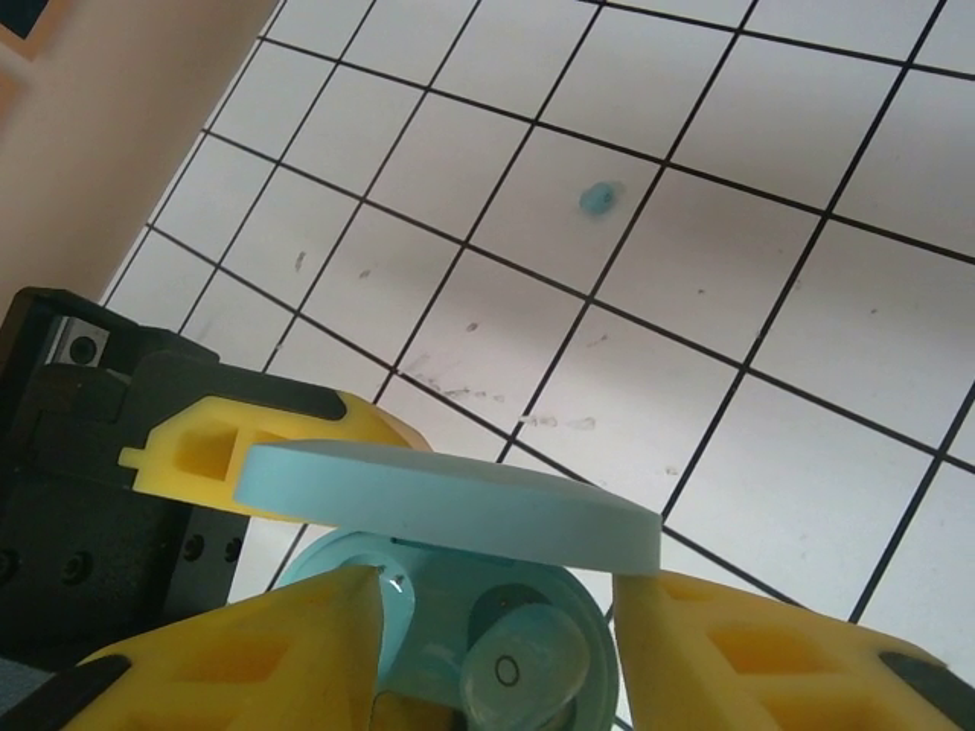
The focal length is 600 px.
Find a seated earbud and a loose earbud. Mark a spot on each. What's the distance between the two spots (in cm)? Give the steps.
Seated earbud: pixel (511, 670), depth ≈ 8.8 cm
Loose earbud: pixel (599, 198), depth ≈ 38.0 cm
Offset across the image ≈ 16.8 cm
Depth offset = 38.0 - 8.8 = 29.2 cm
Straight-line distance = √(offset across the image² + depth offset²) = √(16.8² + 29.2²) = 33.7 cm
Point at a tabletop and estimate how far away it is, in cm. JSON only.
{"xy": [792, 303], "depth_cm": 33.4}
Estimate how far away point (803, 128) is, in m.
0.355
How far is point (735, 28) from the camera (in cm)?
38.5
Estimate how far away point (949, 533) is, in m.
0.285
